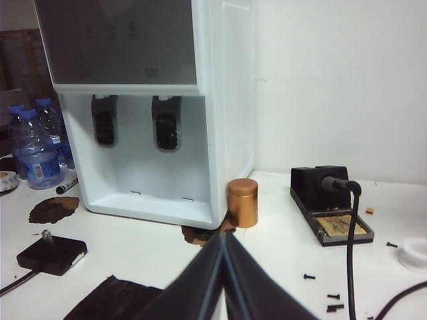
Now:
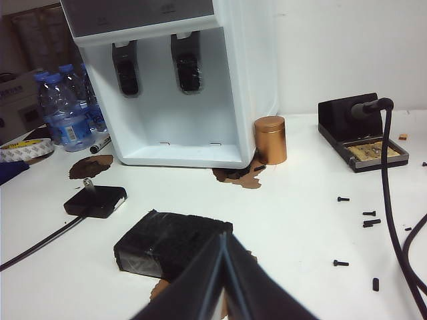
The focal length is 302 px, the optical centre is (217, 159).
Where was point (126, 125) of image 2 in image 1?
[97, 172]
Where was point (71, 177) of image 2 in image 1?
[30, 220]
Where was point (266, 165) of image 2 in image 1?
[236, 228]
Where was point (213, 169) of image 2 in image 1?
[183, 226]
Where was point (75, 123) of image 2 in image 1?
[44, 161]
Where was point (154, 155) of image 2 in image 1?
[123, 204]
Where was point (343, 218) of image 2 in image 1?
[308, 299]
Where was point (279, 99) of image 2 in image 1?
[255, 156]
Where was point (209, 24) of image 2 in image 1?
[191, 92]
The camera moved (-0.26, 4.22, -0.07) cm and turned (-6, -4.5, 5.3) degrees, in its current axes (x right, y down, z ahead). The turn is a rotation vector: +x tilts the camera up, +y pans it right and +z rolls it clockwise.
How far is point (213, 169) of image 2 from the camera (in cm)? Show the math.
Same point in image 1: (183, 226)
Lens distortion: small
With the camera's turn undone = (183, 226) rotated by (6, 4.5, -5.3) degrees = (212, 195)
Disparity in y = 195 − 169 = 26 px
Pixels from centre = 195 − 159 = 36 px
Depth = (focal length × move down − pixels from centre × move ahead) / disparity = (302 × 4.22 − 36 × (-0.07)) / 26 = (1274.44 − (-2.52)) / 26 = 1276.96 / 26 = 49.1 cm
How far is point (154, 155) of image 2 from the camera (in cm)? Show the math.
Same point in image 1: (123, 204)
Lens distortion: small
With the camera's turn undone = (123, 204) rotated by (6, 4.5, -5.3) degrees = (152, 179)
Disparity in y = 179 − 155 = 24 px
Pixels from centre = 179 − 159 = 20 px
Depth = (focal length × move down − pixels from centre × move ahead) / disparity = (302 × 4.22 − 20 × (-0.07)) / 24 = (1274.44 − (-1.4)) / 24 = 1275.84 / 24 = 53.2 cm
